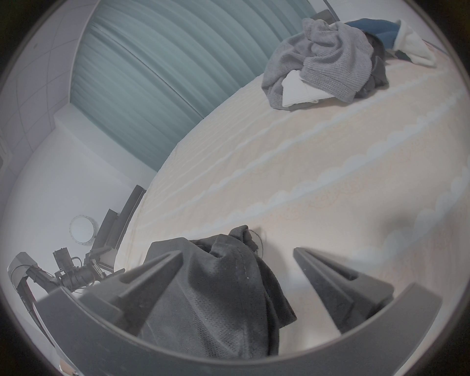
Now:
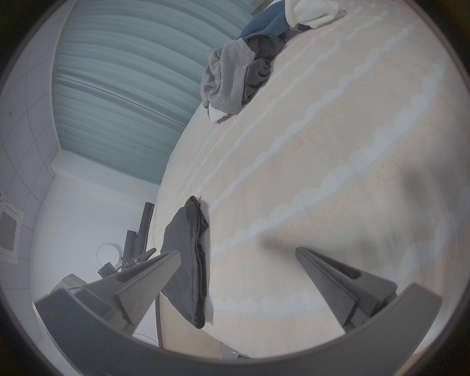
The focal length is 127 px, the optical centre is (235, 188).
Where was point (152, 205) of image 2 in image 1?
[142, 190]
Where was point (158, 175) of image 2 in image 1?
[157, 160]
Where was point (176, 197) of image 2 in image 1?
[181, 200]
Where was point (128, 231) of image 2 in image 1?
[110, 210]
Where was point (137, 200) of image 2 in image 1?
[128, 180]
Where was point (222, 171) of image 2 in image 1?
[349, 196]
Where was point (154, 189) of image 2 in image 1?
[149, 174]
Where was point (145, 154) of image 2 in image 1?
[151, 134]
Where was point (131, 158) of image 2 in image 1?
[135, 134]
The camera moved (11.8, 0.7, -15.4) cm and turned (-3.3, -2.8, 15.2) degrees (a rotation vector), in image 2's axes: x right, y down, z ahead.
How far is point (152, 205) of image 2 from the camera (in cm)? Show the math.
Match in image 1: (142, 190)
Lens distortion: too large to triangulate
Depth by eye ≈ 233.9 cm
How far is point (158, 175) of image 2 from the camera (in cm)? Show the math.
Match in image 1: (157, 160)
Lens distortion: too large to triangulate
Depth by eye ≈ 233.4 cm
